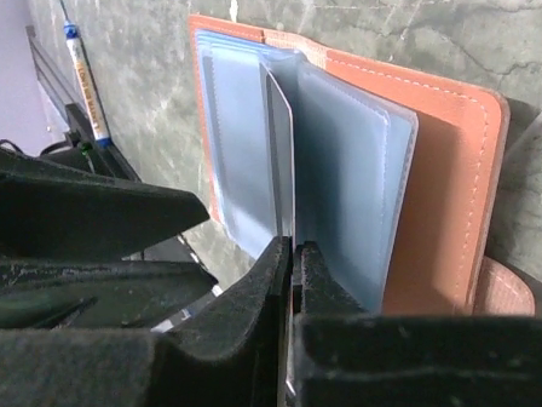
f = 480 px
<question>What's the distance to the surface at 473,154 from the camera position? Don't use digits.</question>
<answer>ten centimetres</answer>
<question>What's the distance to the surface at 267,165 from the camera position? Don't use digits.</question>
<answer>eighteen centimetres</answer>
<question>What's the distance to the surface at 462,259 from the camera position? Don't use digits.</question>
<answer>eleven centimetres</answer>
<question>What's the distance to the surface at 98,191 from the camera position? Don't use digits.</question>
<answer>eighteen centimetres</answer>
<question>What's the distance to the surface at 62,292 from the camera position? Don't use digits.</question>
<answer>fifteen centimetres</answer>
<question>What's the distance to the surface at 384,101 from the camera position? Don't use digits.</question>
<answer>twelve centimetres</answer>
